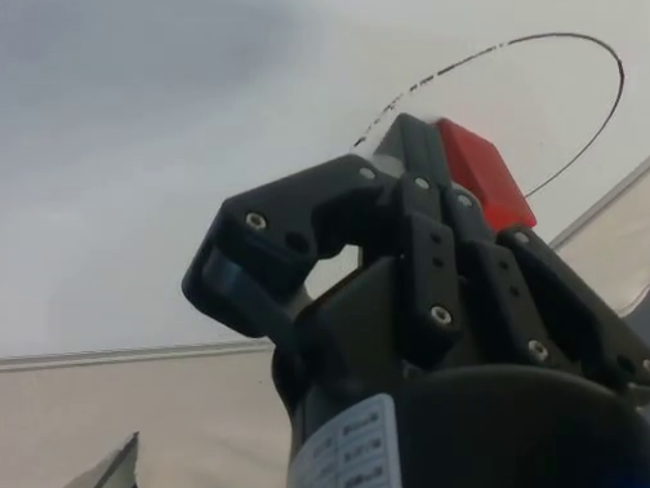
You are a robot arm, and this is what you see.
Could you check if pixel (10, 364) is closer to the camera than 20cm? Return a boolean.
False
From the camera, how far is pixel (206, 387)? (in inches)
Roughly 22.5in
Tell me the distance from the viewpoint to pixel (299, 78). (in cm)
Roughly 31.2cm
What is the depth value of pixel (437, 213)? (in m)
Roughly 0.180m
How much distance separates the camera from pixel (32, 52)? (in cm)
Roughly 26.0cm
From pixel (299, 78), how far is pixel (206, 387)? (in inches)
Roughly 12.6in
